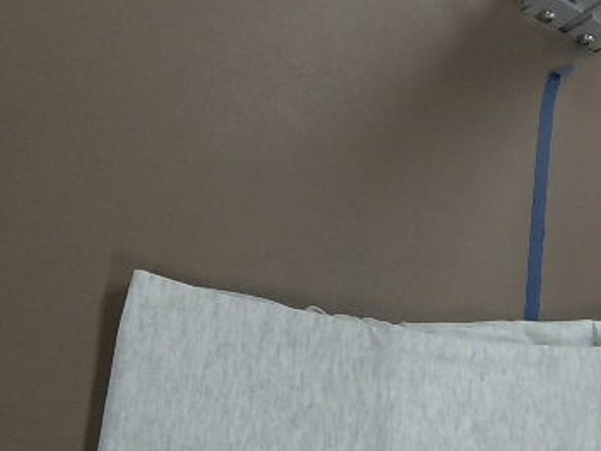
Along the camera's viewing axis, the spot at x=446, y=41 is 44.3 centimetres out.
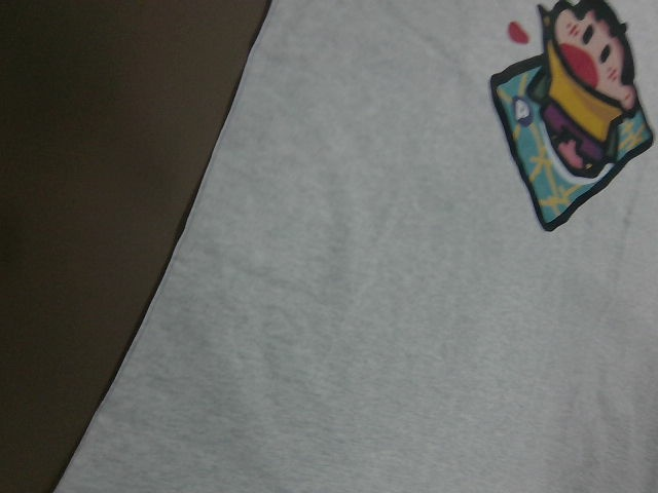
Along the camera's viewing axis, the spot at x=277, y=356 is 28.9 centimetres out.
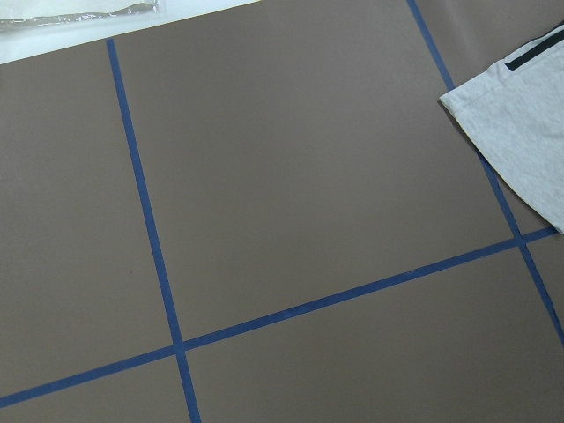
Along the camera's viewing axis, the spot at x=414, y=374 is 43.4 centimetres out.
